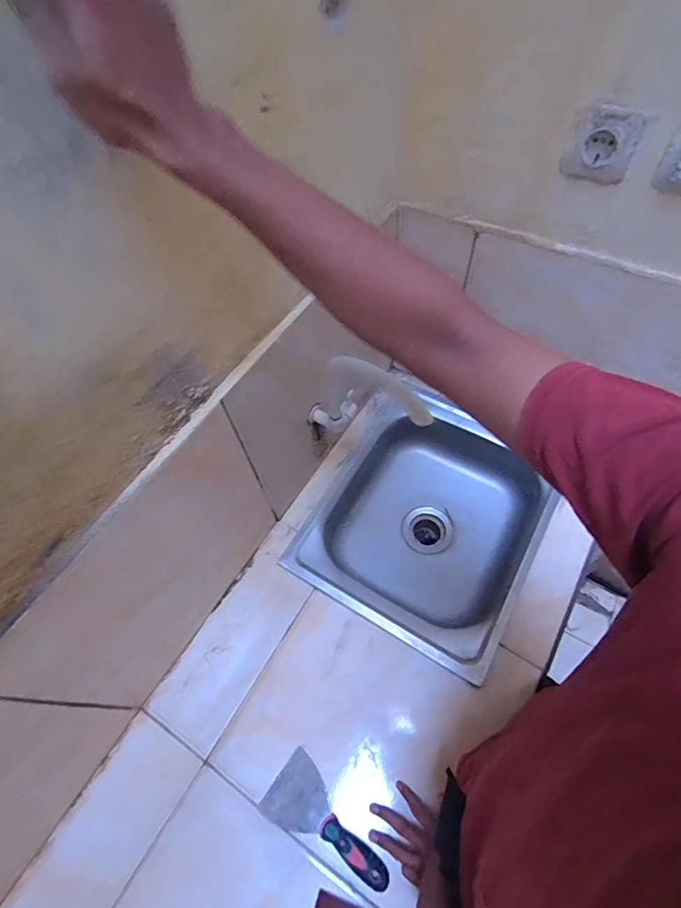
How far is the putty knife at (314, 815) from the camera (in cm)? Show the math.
Edges: (290, 756), (385, 892)
Physical span parallel to the image plane: about 24.0 cm
Span in the image = sqrt((385 - 290)^2 + (892 - 756)^2) = 166 px
Focal length: about 460 px
Distance from the camera = focal length * physical span / span in the image = 460 * 24.0 / 166 = 66.5 cm
